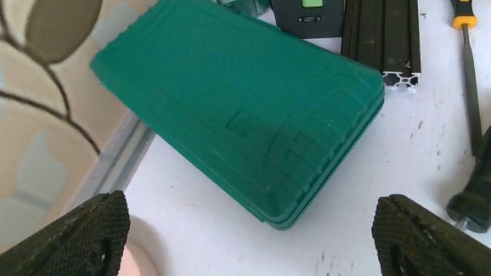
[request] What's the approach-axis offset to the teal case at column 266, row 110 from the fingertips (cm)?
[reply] Estimated 12.6 cm.
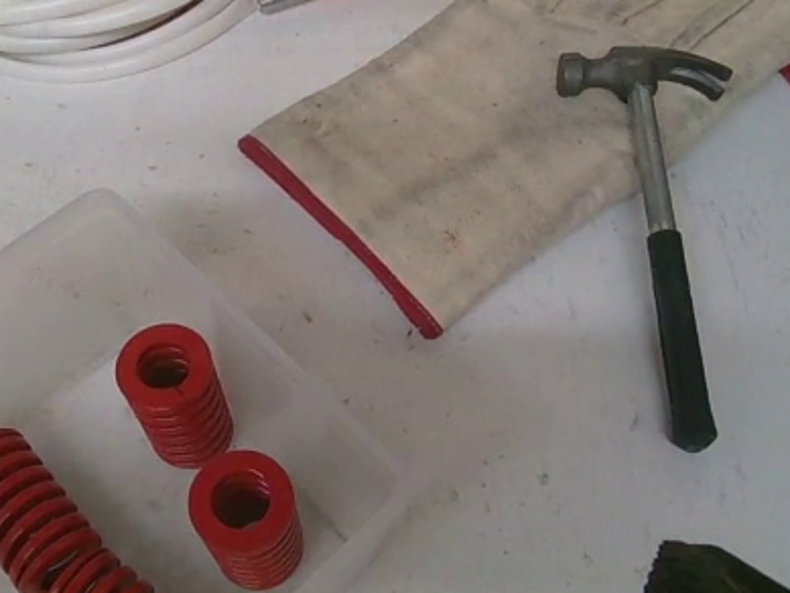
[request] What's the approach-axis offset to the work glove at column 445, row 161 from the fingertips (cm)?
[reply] Estimated 25.1 cm.
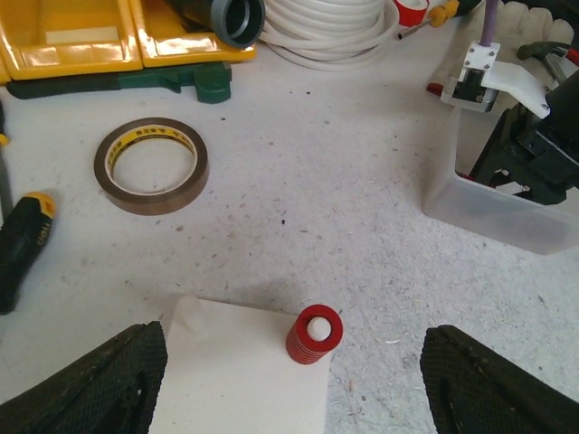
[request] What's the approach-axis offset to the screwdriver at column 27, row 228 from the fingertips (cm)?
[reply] Estimated 16.4 cm.
